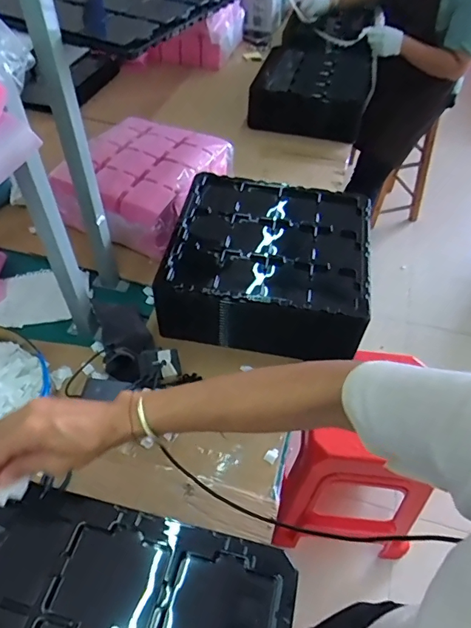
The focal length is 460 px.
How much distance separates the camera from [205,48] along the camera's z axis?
5.257 feet

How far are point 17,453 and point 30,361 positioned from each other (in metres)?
0.404

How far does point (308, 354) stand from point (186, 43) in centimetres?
126.8

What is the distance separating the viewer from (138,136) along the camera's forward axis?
3.543 ft

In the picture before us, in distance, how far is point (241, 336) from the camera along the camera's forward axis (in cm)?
84.5

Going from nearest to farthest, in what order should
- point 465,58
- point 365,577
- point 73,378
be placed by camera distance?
1. point 73,378
2. point 365,577
3. point 465,58

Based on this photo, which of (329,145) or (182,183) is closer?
(182,183)

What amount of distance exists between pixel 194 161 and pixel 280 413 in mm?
734

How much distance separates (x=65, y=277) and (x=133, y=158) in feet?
1.266

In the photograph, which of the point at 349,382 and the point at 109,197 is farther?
the point at 109,197

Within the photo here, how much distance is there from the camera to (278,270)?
2.717ft

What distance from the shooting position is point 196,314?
821 mm

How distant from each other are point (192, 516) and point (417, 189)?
200.7cm

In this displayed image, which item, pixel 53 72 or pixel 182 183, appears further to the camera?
pixel 182 183

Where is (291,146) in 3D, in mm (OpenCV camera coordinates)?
(159, -481, 1323)

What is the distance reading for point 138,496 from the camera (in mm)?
687

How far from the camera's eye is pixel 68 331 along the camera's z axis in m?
0.897

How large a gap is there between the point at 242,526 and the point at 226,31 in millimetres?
1554

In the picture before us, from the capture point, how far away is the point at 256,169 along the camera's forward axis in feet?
4.433

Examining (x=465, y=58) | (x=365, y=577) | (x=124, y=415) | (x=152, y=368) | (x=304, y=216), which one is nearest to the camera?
(x=124, y=415)

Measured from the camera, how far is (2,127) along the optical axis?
509mm

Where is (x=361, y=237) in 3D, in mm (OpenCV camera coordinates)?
(240, -146, 881)

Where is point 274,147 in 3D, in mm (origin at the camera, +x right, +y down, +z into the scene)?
(111, -477, 1328)
